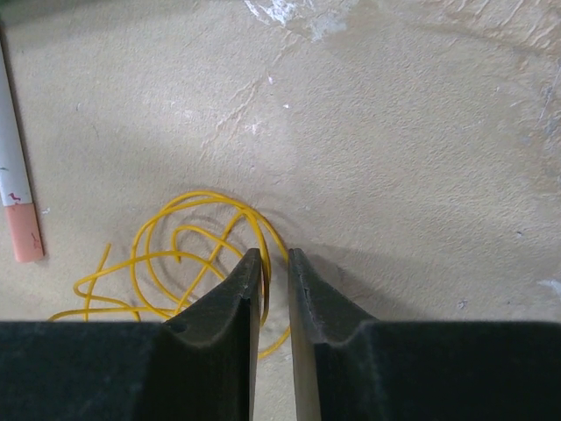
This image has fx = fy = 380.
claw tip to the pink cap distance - 5 inches
